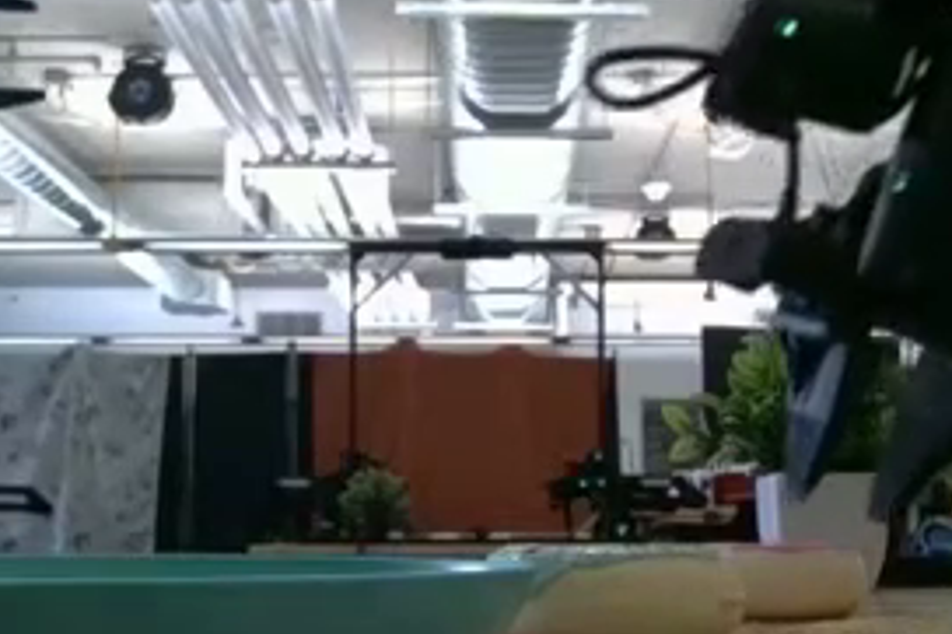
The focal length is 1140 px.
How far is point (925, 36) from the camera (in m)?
0.484
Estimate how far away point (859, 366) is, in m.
0.454
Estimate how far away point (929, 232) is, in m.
0.462
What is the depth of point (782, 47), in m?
0.491
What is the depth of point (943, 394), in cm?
49.7
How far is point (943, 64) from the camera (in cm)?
46.9
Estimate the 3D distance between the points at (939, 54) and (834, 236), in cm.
8.4
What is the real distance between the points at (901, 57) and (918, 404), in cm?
15.0
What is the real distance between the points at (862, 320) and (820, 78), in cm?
10.9
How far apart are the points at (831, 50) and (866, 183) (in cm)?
5.9
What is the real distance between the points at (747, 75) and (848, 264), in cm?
11.2
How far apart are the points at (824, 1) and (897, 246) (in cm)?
11.5
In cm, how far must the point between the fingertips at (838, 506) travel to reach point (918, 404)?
6.0
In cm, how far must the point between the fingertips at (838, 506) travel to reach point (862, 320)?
8.8
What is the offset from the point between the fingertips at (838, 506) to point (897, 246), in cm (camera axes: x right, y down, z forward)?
1.6, -10.9, -2.9
